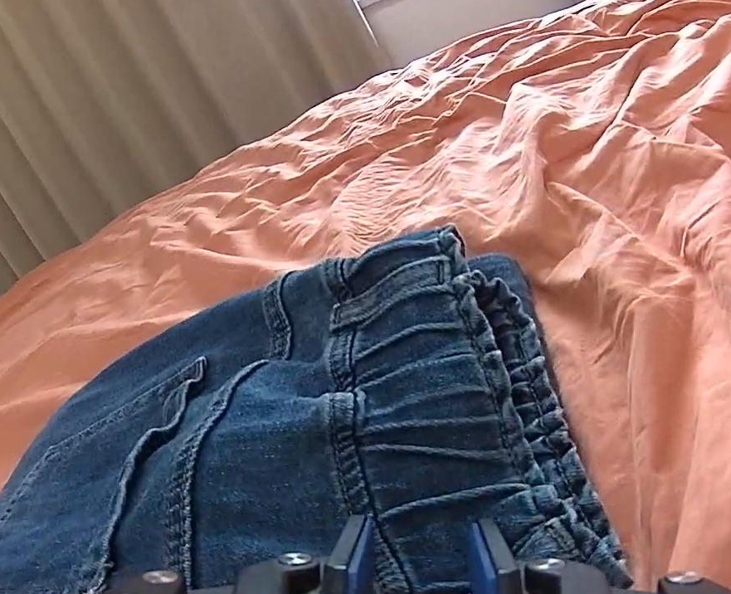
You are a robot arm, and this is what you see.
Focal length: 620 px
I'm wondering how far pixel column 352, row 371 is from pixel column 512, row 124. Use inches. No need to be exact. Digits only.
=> 12
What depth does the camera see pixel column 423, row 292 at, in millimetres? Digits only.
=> 238
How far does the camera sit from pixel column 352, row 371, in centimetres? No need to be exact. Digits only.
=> 23
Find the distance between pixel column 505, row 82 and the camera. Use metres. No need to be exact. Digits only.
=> 0.58
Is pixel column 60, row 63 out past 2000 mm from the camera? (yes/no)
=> no
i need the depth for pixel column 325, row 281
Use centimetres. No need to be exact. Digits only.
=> 27
